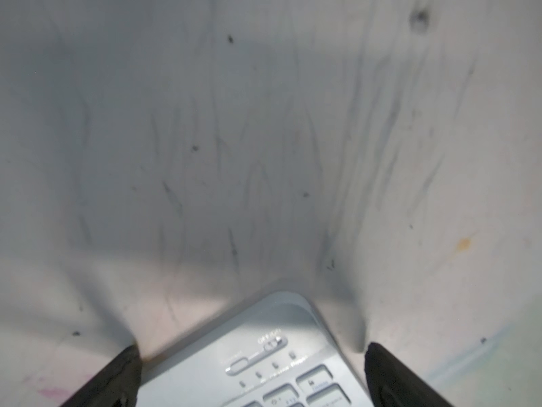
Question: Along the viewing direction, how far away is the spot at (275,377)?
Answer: 9.2 centimetres

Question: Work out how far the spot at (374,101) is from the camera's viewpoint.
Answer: 7.0 centimetres

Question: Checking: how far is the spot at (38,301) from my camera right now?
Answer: 7.3 centimetres

